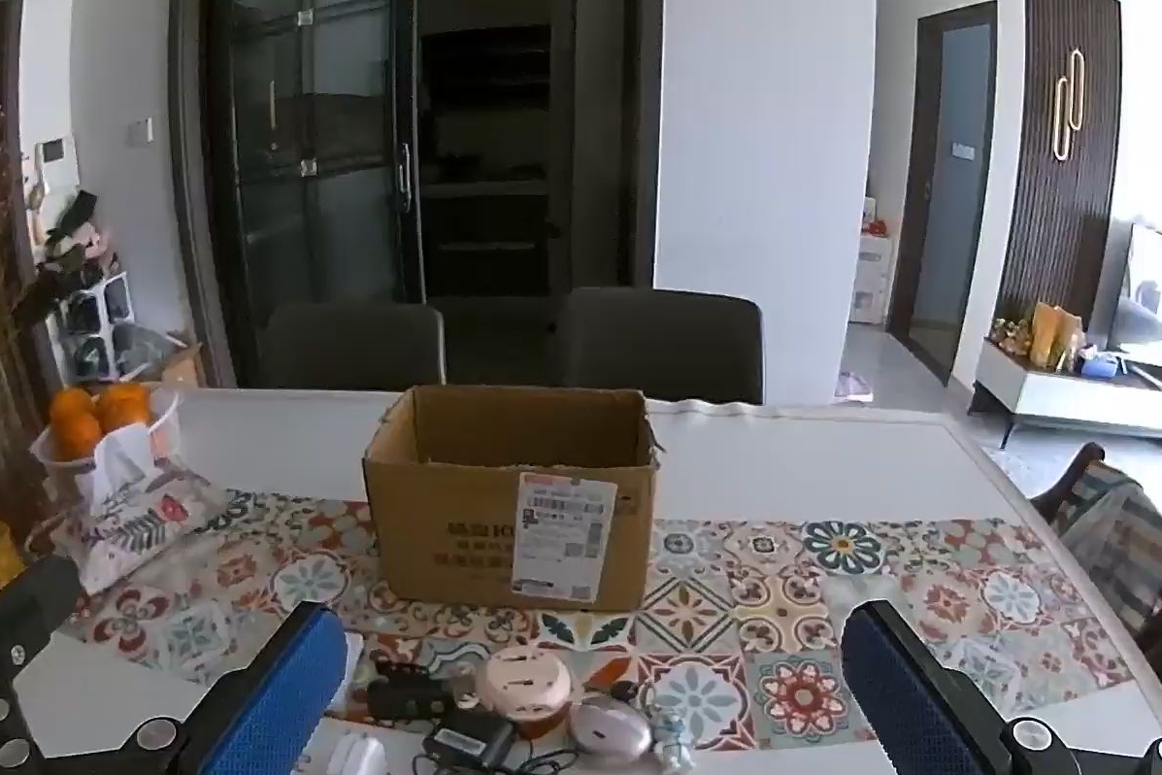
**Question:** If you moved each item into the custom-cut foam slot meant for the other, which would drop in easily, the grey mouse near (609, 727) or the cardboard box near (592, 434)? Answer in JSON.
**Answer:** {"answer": "the grey mouse"}

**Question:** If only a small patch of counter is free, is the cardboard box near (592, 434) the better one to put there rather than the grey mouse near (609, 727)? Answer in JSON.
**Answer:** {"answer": "no"}

